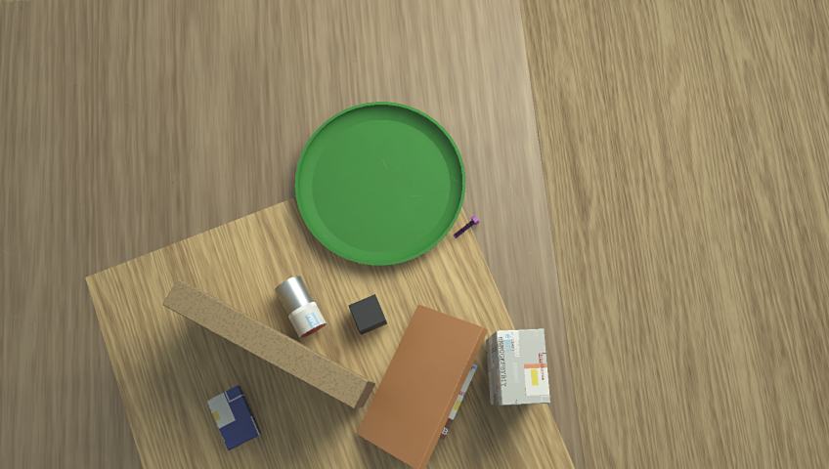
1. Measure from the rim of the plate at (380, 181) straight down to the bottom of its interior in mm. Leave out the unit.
14
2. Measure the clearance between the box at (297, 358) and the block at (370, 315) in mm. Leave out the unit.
39
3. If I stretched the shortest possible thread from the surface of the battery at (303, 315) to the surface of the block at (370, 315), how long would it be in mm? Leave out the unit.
30
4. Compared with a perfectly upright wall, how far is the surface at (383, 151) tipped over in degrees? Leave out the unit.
90
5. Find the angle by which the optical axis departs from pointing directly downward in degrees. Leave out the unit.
13
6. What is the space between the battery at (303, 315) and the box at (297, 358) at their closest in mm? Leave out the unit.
5
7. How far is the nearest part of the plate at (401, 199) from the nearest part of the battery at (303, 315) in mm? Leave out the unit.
43
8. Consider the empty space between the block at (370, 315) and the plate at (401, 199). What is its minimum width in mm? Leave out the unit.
34
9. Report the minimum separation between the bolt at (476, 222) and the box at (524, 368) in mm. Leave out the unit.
119
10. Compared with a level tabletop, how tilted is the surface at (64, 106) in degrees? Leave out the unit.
0
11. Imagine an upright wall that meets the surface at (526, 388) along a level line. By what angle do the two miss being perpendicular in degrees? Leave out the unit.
0
